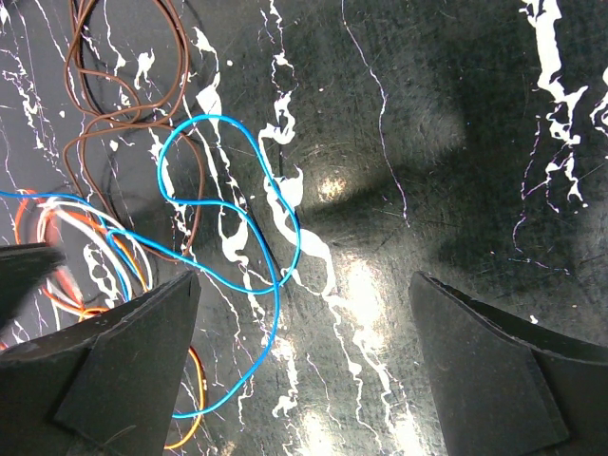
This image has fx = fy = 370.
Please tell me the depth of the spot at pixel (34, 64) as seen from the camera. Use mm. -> 239
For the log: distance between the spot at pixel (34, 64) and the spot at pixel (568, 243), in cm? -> 31.5
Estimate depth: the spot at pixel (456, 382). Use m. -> 0.104
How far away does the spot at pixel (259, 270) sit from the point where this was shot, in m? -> 0.205
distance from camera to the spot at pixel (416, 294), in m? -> 0.140
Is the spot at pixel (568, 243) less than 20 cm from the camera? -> yes
